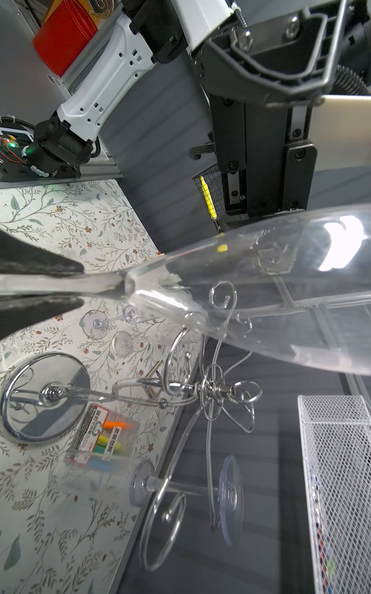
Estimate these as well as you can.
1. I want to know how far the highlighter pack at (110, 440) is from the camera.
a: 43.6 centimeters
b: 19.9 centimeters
a
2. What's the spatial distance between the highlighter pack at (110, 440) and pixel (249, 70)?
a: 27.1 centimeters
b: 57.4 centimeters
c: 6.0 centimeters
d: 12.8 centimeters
b
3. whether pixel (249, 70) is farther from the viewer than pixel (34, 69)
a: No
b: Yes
a
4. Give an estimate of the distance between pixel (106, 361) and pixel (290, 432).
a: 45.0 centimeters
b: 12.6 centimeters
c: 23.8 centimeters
a
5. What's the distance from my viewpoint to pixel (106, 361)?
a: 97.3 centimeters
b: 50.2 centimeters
b
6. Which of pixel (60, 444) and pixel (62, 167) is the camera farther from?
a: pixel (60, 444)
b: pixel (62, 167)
b
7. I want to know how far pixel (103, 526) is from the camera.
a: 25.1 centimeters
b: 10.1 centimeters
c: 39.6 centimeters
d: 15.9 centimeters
c
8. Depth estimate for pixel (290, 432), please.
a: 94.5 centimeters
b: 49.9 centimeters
b
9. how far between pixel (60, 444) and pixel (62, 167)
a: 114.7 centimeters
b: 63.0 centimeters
b
